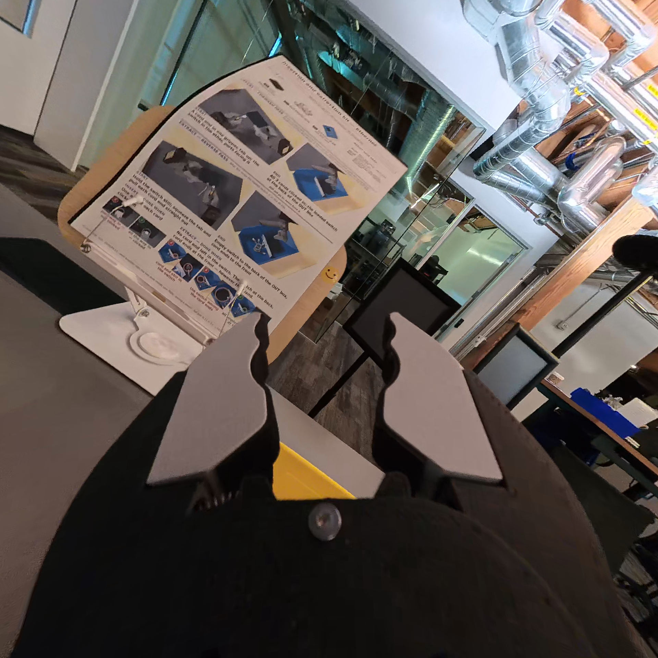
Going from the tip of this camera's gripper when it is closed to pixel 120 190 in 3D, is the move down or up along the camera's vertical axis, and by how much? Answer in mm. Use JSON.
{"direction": "up", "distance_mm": 175}

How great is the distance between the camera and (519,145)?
92.76 inches

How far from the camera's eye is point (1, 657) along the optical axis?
0.602ft

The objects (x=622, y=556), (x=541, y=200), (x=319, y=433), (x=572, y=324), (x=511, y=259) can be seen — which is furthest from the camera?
(x=572, y=324)

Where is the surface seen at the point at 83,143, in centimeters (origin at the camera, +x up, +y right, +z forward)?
(167.6, -221.8, 249.7)

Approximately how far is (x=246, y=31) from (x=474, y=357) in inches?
201.94

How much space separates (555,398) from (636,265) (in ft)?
3.164

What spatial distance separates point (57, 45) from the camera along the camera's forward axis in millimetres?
2256

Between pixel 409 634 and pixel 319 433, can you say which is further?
pixel 319 433

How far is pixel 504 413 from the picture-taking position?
0.250ft

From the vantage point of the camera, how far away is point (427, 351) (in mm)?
100

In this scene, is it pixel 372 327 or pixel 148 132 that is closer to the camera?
pixel 148 132

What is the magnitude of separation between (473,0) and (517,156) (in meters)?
1.148

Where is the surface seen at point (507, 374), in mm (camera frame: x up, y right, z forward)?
(-125, 489, 758)

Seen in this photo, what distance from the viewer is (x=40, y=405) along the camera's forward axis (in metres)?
0.307

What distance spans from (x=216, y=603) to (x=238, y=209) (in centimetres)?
40.8

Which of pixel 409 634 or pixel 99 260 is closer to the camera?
pixel 409 634

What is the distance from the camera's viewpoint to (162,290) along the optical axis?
0.359 metres

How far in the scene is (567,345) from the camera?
1507 millimetres

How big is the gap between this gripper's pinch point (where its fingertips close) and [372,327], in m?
0.809

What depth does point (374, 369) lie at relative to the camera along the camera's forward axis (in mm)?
3613

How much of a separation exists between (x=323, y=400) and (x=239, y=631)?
1.025m

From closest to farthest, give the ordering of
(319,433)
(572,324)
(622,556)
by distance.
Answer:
1. (319,433)
2. (622,556)
3. (572,324)

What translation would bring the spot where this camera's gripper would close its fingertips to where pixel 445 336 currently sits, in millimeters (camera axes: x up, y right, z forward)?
(-110, 1704, 3895)

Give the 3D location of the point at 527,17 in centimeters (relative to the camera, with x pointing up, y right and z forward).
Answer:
(203.7, 130.2, 180.6)

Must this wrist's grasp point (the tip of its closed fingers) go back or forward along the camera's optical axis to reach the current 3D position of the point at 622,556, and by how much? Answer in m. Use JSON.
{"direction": "forward", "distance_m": 0.776}

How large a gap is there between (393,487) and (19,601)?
32.8 cm
